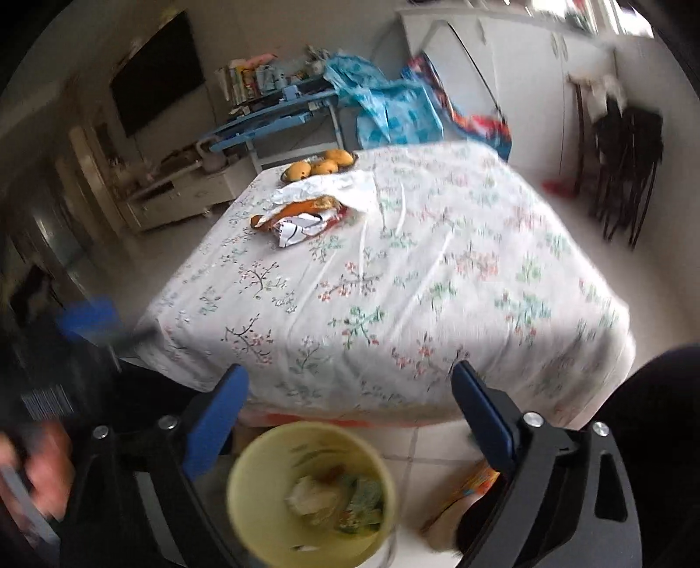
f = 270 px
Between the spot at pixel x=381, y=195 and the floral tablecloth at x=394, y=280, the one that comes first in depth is the floral tablecloth at x=394, y=280.
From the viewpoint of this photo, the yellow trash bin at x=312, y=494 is 393 mm away.
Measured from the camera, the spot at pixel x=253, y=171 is 1623 mm away.
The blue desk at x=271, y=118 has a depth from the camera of 1054 mm.
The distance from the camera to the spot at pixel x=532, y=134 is 963 mm.
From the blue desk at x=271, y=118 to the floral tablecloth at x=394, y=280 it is 1237 mm.
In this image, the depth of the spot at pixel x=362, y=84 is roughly 1019 mm.
